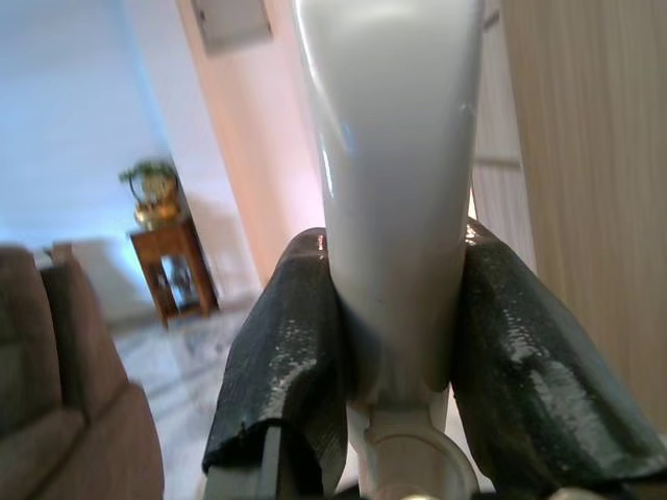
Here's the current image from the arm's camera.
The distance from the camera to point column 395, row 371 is 3 inches.
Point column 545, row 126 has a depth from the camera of 37 inches.
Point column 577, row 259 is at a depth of 39 inches.
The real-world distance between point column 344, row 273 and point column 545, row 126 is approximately 40 inches.
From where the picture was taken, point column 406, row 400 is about 3 inches away.
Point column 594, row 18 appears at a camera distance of 35 inches.
